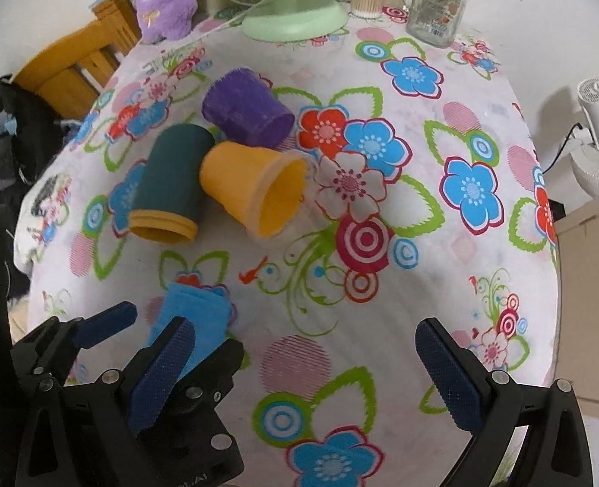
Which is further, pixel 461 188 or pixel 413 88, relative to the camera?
pixel 413 88

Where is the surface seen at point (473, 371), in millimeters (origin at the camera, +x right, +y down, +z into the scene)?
(57, 42, 66)

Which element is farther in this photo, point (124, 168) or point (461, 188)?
point (124, 168)

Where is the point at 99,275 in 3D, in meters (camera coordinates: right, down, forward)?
(-0.234, 0.037, 0.244)

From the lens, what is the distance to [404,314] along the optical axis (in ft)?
0.673

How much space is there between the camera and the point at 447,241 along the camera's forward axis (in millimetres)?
216

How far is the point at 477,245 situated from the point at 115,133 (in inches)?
18.82

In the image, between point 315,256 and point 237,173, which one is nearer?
point 237,173

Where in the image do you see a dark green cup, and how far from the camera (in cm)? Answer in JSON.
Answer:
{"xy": [168, 182], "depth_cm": 20.0}

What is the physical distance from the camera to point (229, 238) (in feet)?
0.780

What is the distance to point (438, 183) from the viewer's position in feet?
0.758

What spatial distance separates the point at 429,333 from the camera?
96mm

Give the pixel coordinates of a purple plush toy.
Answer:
[165, 0]

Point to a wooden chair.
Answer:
(73, 65)

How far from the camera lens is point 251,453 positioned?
0.185 m

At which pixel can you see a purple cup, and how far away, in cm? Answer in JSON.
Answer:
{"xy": [246, 108], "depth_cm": 20.9}

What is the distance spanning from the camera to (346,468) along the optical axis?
173mm

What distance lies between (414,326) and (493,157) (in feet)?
0.698

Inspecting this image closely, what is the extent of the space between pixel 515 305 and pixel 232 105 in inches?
12.98

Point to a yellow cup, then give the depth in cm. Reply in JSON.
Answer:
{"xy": [255, 188], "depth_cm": 17.1}

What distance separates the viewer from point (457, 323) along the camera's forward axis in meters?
0.197

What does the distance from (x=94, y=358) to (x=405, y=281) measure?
13.59 inches
